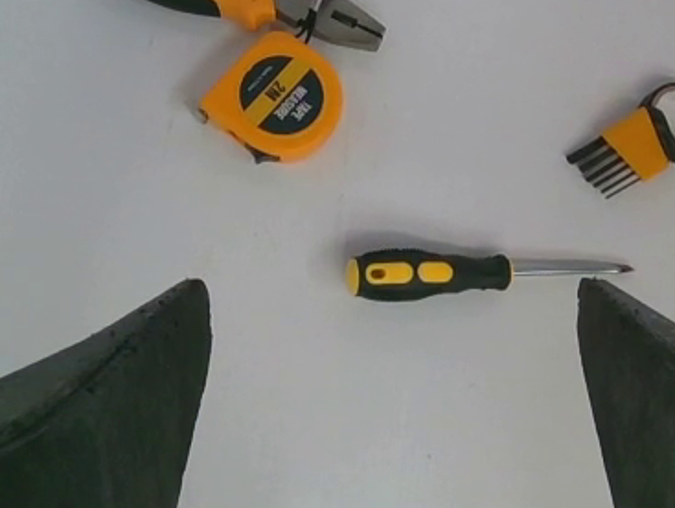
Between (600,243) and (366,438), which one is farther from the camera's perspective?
(600,243)

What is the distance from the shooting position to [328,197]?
36.6 centimetres

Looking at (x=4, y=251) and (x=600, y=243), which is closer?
(x=4, y=251)

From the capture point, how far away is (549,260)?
0.38 metres

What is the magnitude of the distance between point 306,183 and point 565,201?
14.0cm

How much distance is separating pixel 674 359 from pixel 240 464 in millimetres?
279

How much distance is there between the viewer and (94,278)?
1.146 feet

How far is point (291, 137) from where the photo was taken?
0.35 m

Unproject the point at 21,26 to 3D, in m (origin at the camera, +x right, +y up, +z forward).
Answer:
(-0.156, 0.113, 0.360)

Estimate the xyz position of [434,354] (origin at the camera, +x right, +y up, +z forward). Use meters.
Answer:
(0.050, -0.050, 0.362)

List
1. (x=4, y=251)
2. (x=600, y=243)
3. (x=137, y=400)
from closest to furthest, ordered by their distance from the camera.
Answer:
(x=137, y=400) < (x=4, y=251) < (x=600, y=243)

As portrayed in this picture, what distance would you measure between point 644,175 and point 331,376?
0.20 meters

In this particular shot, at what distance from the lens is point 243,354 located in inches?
13.87

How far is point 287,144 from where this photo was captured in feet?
1.14

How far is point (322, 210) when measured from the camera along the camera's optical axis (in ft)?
1.20

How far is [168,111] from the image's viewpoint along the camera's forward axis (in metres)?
0.36

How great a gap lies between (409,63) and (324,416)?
0.19 meters

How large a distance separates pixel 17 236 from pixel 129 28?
0.12 m

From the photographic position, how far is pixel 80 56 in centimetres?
36.1

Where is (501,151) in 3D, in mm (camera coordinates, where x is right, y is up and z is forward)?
(89, 55, 379)

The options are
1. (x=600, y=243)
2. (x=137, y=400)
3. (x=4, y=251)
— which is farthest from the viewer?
(x=600, y=243)

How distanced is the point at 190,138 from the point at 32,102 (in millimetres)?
77

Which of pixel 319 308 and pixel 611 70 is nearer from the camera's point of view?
pixel 319 308
